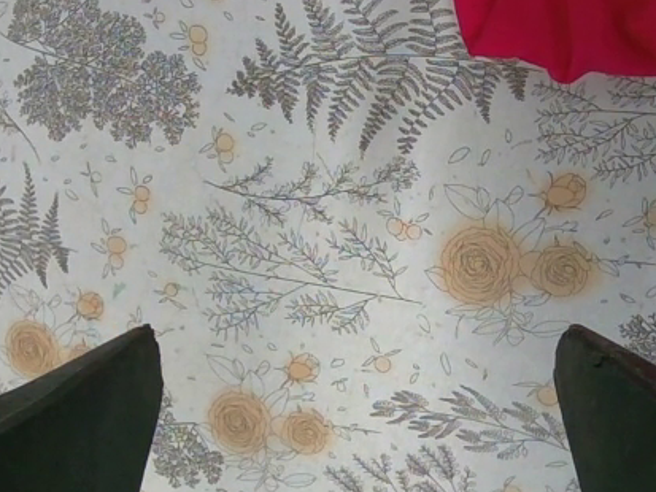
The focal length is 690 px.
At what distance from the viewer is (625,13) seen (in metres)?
0.288

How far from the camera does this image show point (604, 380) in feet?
0.380

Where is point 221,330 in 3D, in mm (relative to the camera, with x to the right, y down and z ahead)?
(-62, 50, 405)

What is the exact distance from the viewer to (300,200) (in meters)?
0.377

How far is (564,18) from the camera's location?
297 millimetres

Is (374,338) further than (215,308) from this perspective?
No

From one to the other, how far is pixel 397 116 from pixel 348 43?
0.149ft

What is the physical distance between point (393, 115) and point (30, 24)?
22.2 cm

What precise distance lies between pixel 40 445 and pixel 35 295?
1.228 ft

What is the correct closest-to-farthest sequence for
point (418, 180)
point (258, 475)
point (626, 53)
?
point (626, 53)
point (418, 180)
point (258, 475)

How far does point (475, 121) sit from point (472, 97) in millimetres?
12

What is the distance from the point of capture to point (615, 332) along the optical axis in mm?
338

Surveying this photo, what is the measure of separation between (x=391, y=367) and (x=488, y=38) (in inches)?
7.03

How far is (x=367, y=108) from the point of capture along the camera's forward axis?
0.357 metres

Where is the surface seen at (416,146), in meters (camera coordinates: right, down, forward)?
(0.046, -0.051, 0.353)

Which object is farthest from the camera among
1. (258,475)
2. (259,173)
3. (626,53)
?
(258,475)

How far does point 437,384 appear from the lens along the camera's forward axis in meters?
0.371

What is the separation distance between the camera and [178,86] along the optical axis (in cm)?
38.7

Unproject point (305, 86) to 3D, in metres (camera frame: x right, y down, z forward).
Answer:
(-0.011, -0.084, 0.365)

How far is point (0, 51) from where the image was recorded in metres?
0.417

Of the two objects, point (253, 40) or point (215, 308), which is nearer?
point (253, 40)

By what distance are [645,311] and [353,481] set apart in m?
0.188
